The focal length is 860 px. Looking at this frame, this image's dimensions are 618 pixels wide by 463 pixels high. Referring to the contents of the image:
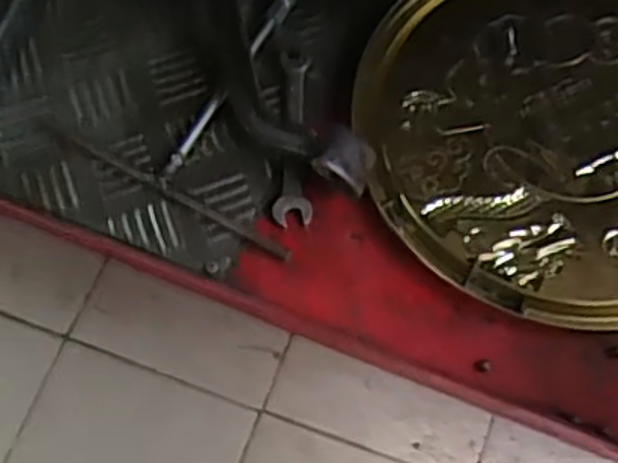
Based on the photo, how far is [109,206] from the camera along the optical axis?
51.5 centimetres

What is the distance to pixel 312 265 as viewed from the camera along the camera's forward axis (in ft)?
1.624

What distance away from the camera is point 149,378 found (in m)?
0.803

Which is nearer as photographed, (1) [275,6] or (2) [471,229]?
(2) [471,229]

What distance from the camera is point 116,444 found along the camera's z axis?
0.782 meters

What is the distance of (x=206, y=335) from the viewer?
81.5cm

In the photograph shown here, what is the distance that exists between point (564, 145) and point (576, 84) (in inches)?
1.73

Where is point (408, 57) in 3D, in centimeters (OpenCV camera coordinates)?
(6.4, -11.1, 55.0)

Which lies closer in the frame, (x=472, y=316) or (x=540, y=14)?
(x=472, y=316)

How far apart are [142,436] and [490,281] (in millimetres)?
424

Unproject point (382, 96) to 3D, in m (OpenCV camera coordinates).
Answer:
(0.046, -0.083, 0.532)

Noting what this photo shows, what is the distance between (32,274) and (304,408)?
295mm

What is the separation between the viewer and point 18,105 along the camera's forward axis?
0.547m

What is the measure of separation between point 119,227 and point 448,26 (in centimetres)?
24.8

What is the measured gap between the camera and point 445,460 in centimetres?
76.5

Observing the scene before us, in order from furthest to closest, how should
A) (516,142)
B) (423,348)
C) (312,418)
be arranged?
1. (312,418)
2. (516,142)
3. (423,348)

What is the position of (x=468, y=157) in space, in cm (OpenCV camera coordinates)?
(9.6, -4.5, 51.5)

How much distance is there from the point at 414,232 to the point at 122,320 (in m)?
0.411

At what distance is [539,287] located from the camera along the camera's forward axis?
483mm

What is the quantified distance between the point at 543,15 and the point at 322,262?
222 millimetres

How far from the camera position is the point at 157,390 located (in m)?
0.798

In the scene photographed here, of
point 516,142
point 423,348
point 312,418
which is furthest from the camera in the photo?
point 312,418

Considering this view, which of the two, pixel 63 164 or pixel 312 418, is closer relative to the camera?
pixel 63 164
